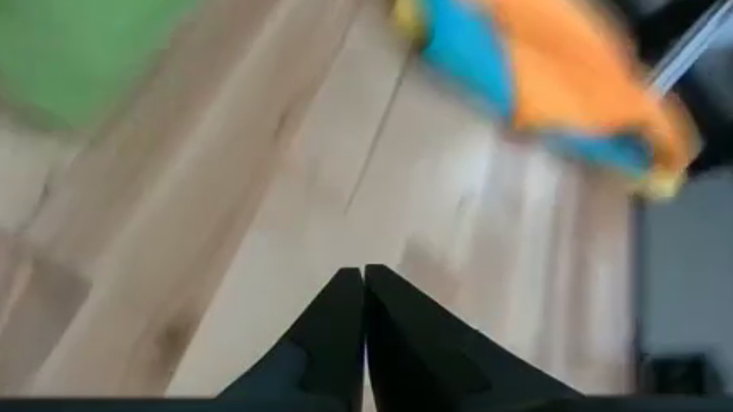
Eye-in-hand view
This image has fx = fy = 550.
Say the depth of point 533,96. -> 431 millimetres or so.
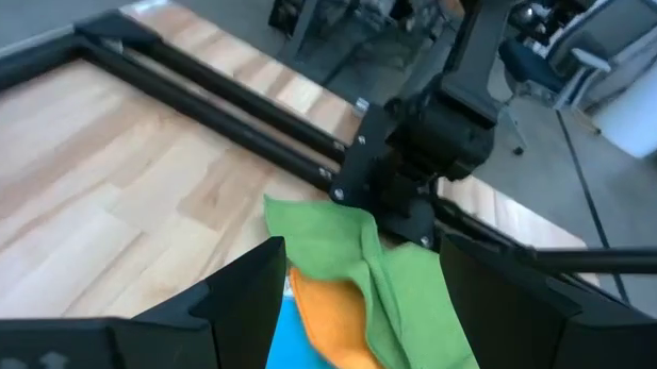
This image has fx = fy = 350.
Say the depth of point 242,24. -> 2134 millimetres or so.
